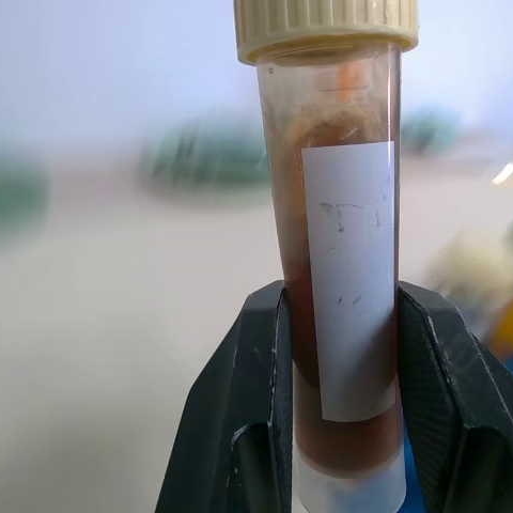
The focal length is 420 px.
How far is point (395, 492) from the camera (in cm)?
9.8
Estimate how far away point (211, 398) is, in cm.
6.3
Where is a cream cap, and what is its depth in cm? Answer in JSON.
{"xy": [325, 27], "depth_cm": 6.4}
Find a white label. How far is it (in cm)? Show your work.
Pixel: (350, 277)
Opposite edges: (312, 286), (395, 279)
Apparent size = √((395 − 312)² + (286 − 279)²) = 83 px
Actual size ≈ 1.6 cm
Distance from the camera = focal length × actual size ÷ apparent size = 420 × 1.6 ÷ 83 = 8.1 cm
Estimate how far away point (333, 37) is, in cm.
6.5
